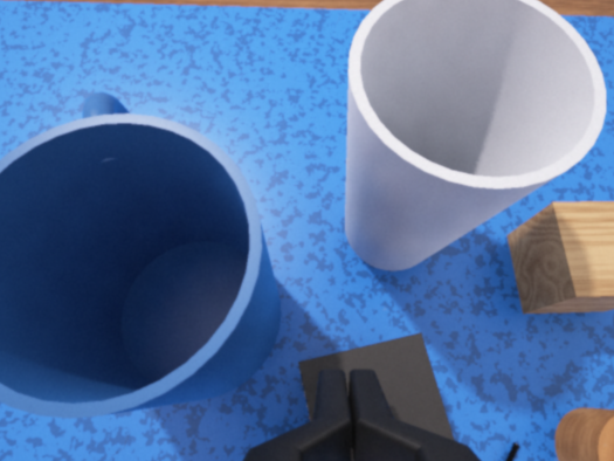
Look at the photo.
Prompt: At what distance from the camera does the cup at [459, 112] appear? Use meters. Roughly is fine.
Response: 0.16

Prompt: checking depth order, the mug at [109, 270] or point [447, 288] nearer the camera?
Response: mug at [109, 270]

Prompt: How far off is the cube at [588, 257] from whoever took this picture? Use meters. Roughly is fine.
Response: 0.17

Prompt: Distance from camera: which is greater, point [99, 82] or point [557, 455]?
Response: point [99, 82]

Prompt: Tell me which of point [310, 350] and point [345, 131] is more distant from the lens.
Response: point [345, 131]

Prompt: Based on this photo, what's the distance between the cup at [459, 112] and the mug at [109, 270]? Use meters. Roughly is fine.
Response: 0.16

